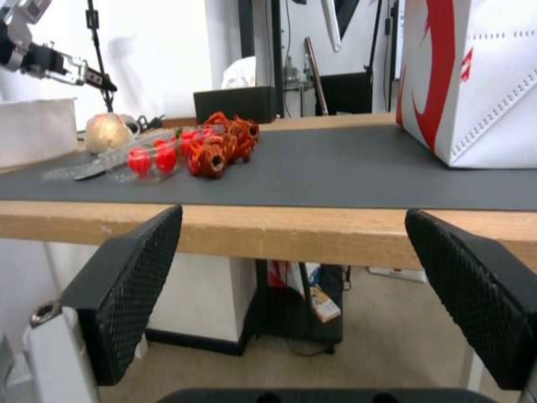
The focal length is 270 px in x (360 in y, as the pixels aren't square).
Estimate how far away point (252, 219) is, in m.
0.217
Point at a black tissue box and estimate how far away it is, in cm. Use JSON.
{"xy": [252, 102], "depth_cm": 77.6}
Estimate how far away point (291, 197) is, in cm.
25.0
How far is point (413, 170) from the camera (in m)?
0.286
